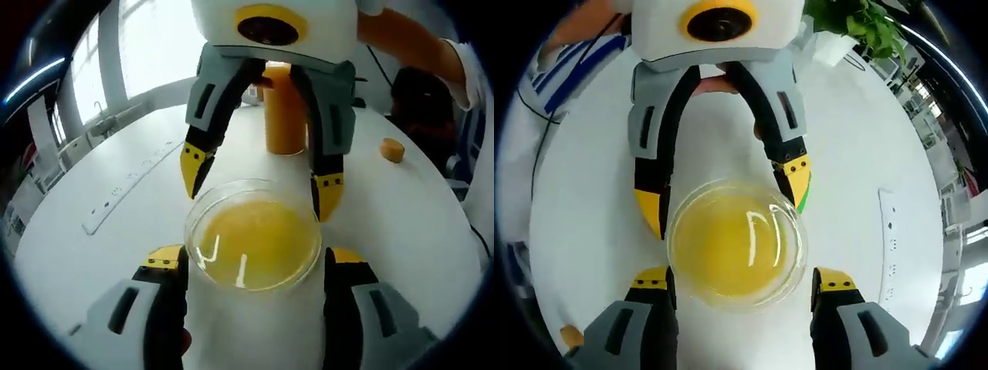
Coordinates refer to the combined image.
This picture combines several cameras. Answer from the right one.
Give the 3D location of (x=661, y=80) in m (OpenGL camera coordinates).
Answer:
(-0.048, 0.061, -0.066)

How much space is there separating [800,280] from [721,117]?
0.195 meters

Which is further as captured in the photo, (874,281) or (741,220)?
(874,281)

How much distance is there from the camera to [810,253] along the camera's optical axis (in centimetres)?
14.7

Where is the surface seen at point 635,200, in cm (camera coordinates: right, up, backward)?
(-10.8, -1.0, -13.0)

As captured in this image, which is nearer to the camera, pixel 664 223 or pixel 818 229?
pixel 664 223

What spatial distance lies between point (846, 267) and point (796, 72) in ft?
1.152

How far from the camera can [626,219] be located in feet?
0.401

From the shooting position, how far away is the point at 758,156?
170 millimetres

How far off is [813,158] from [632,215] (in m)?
0.207

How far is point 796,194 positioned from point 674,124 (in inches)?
3.92

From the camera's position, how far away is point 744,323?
0.114 meters

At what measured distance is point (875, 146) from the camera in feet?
0.771

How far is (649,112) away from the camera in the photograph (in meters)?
0.075

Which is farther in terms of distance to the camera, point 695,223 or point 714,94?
point 714,94

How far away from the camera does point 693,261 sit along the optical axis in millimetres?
109

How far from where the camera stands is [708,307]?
0.374ft
